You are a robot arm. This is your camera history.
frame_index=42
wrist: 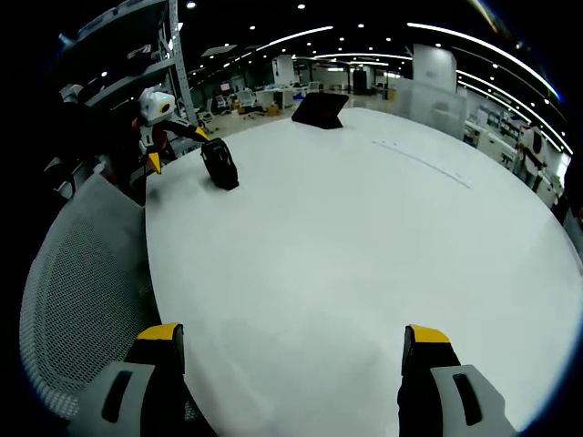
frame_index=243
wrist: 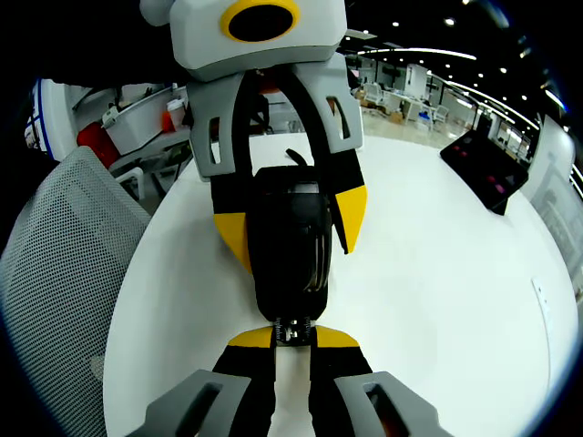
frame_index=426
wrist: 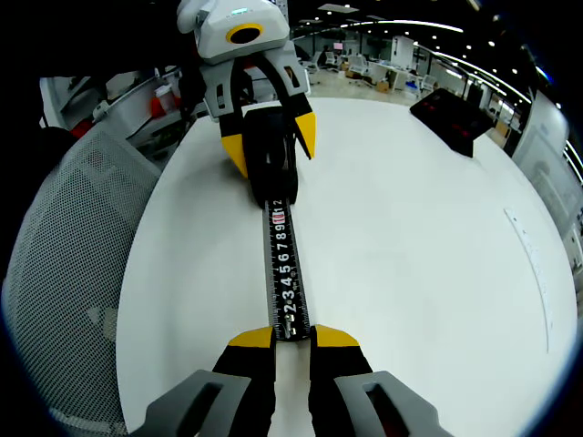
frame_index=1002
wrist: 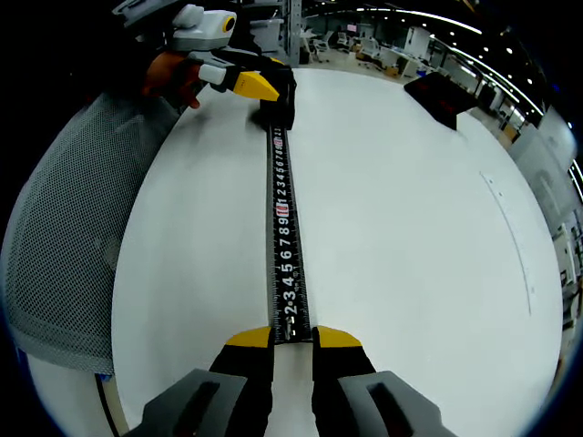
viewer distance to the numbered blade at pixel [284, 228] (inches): 6.0
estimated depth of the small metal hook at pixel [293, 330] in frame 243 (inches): 4.5
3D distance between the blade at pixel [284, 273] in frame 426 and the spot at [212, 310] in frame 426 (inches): 2.6
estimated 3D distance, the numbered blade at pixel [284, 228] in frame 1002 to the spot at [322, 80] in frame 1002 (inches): 16.2
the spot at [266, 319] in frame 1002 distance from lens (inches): 5.1
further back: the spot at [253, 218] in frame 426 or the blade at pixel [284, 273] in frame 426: spot at [253, 218] in frame 426
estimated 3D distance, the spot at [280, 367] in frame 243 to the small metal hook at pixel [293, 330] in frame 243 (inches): 1.2
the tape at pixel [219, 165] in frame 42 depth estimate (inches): 12.4
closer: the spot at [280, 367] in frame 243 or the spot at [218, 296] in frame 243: spot at [280, 367] in frame 243
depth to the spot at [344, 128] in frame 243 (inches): 3.9
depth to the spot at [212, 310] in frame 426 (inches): 5.4
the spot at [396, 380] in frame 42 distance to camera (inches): 4.4
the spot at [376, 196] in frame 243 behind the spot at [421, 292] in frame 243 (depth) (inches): 3.6
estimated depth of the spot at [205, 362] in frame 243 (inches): 4.2
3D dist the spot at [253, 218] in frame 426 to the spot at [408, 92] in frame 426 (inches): 191.7
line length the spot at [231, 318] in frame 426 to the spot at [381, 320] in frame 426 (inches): 4.5
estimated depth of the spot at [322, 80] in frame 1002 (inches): 13.7
